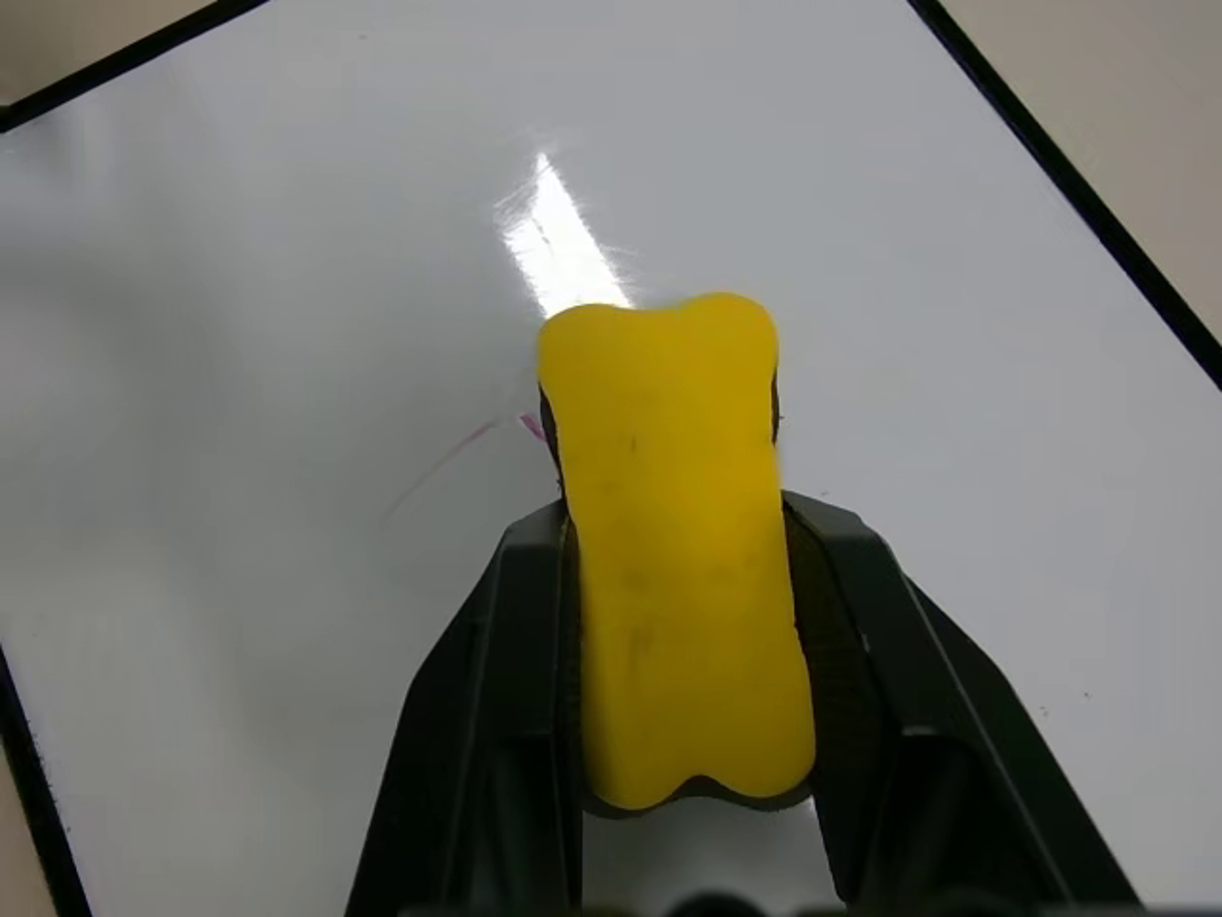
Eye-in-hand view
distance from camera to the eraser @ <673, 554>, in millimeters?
The eraser @ <673, 554> sits about 84 mm away.
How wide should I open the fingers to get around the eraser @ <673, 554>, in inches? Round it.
Something like 1 in.
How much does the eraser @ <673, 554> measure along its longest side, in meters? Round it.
I'd say 0.06 m.
